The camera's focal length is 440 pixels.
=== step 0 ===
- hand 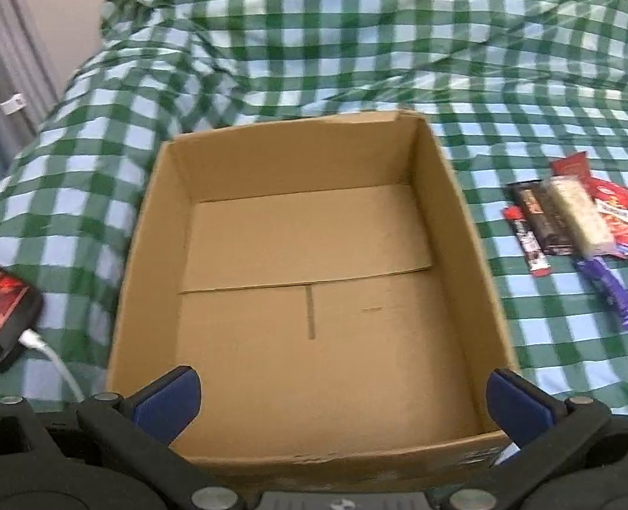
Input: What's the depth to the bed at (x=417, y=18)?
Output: 60.6 centimetres
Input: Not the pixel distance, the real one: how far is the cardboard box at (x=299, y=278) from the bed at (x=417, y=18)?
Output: 46.3 centimetres
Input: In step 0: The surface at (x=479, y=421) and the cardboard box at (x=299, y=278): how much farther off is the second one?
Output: 11.3 centimetres
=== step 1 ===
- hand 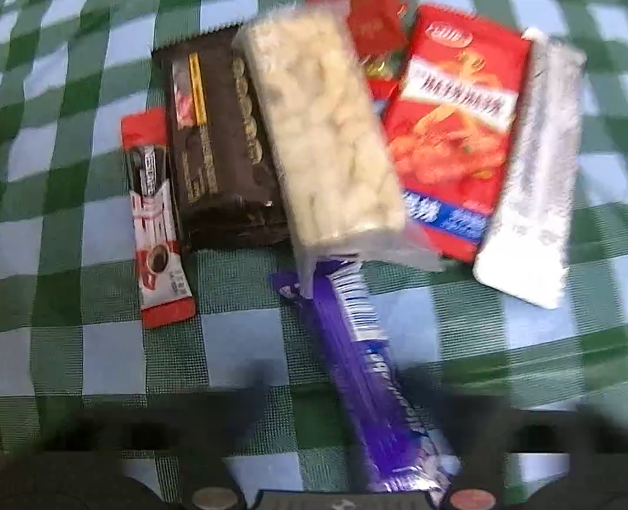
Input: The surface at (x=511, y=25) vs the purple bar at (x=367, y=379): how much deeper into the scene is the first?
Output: 6.8 centimetres
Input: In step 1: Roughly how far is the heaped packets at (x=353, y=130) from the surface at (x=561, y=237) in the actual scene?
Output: 9.8 centimetres
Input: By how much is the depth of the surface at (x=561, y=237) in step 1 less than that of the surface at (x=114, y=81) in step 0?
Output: 32.1 centimetres
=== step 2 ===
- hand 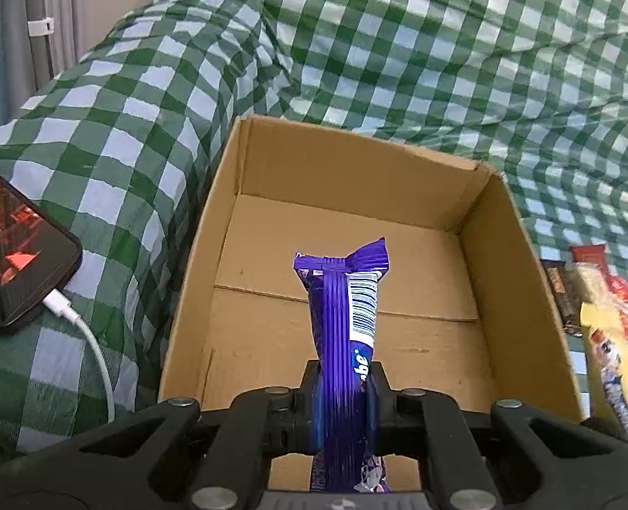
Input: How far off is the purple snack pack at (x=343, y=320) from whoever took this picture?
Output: 14.6 centimetres
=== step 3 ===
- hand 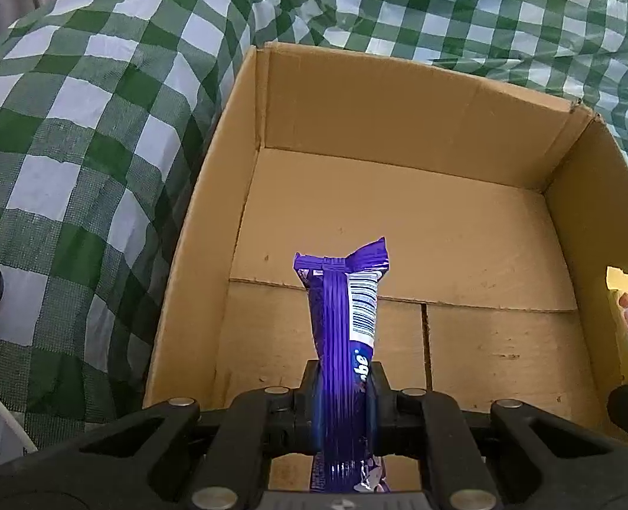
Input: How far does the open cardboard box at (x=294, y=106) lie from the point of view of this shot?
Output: 32.5 centimetres
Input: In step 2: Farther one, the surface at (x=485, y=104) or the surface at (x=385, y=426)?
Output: The surface at (x=485, y=104)
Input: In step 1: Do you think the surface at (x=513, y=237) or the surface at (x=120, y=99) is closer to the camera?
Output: The surface at (x=513, y=237)
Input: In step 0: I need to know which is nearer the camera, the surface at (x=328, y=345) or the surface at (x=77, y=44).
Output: The surface at (x=328, y=345)
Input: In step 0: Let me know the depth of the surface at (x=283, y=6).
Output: 61.0 centimetres
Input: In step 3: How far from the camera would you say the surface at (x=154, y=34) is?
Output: 25.3 centimetres
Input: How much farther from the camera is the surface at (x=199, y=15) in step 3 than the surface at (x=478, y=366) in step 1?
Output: 13.5 centimetres
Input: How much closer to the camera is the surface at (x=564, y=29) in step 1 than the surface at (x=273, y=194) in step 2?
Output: 27.4 centimetres
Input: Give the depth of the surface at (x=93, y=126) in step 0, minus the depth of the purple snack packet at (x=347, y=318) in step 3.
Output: 28.8 centimetres
